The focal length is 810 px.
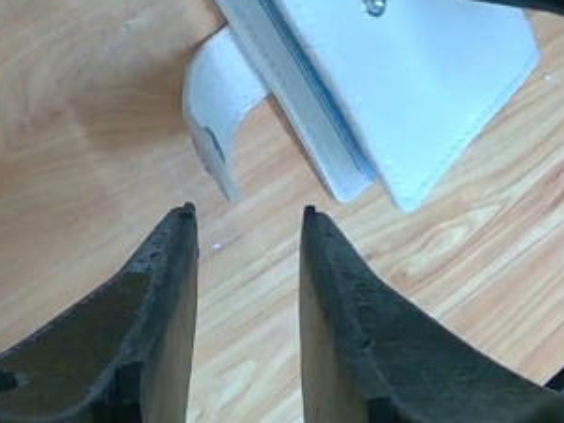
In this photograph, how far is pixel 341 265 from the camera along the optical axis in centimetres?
11.5

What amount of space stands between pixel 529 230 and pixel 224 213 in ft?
0.373

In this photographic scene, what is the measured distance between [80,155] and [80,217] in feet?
0.050

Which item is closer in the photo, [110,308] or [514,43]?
[110,308]

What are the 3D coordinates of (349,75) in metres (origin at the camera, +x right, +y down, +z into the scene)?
(0.016, -0.034, 0.197)

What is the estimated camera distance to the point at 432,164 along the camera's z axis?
0.716ft

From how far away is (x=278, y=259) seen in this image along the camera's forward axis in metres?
0.227

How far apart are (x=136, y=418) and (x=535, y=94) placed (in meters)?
0.224

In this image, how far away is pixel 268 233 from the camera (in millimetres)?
224

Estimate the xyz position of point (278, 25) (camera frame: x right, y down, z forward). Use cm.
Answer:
(-0.1, -4.7, 19.8)

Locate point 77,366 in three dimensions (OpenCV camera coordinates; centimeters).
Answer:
(-2.0, 1.5, 8.0)

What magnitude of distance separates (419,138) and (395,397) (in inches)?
5.94

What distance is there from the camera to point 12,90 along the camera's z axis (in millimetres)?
182

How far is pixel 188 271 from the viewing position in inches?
4.59

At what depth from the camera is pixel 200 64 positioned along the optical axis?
0.658 feet

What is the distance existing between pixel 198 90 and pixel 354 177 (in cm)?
5.5

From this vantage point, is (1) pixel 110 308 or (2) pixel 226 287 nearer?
(1) pixel 110 308

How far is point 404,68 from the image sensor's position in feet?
0.682

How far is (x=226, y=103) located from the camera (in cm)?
20.6

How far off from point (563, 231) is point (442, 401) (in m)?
0.225
